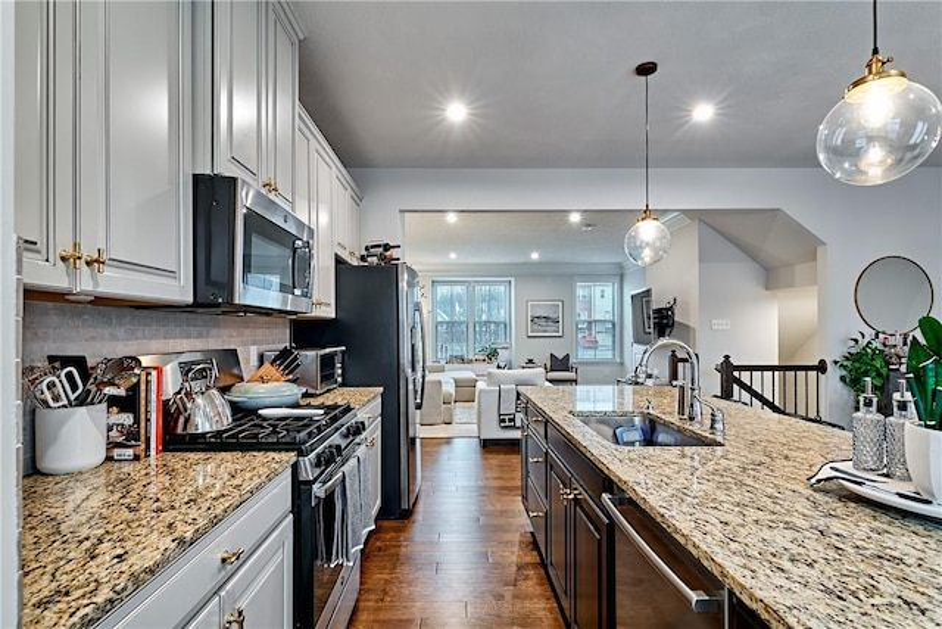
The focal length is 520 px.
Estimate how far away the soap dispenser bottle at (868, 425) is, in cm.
119.8
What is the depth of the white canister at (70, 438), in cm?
132.1
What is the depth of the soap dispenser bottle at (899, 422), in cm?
113.9
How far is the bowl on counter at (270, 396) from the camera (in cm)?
228.9
